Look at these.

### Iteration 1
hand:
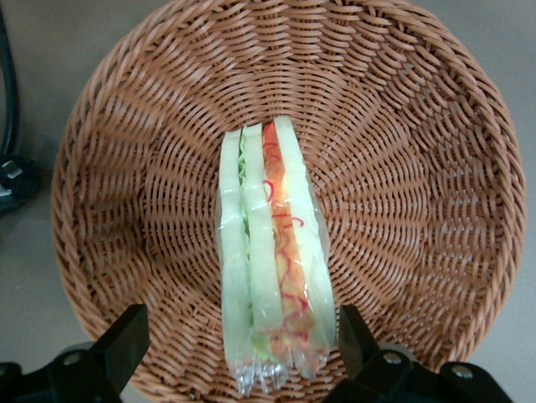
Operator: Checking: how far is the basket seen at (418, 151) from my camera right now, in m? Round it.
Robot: Approx. 0.24 m.
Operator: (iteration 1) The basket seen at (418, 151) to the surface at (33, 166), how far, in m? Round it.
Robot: Approx. 0.28 m.

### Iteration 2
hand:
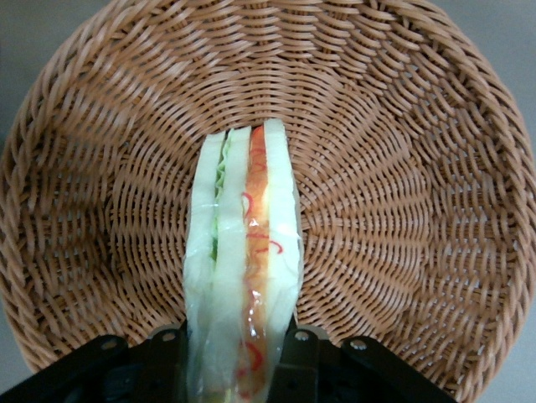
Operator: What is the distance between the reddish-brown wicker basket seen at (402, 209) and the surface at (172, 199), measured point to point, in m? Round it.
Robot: Approx. 0.15 m.
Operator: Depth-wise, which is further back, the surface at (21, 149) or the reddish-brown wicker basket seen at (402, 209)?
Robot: The reddish-brown wicker basket seen at (402, 209).
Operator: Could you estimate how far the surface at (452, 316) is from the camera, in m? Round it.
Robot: Approx. 0.20 m.
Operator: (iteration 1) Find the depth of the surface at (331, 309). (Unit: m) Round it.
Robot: Approx. 0.15 m.
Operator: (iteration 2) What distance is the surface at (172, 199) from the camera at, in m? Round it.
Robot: Approx. 0.21 m.
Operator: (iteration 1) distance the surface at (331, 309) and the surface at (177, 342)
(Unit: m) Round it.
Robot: Approx. 0.13 m.
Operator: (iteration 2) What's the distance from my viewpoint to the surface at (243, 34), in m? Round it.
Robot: Approx. 0.19 m.
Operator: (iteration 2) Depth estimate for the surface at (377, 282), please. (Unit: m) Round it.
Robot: Approx. 0.22 m.
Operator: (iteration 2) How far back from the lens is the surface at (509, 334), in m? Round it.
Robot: Approx. 0.18 m.
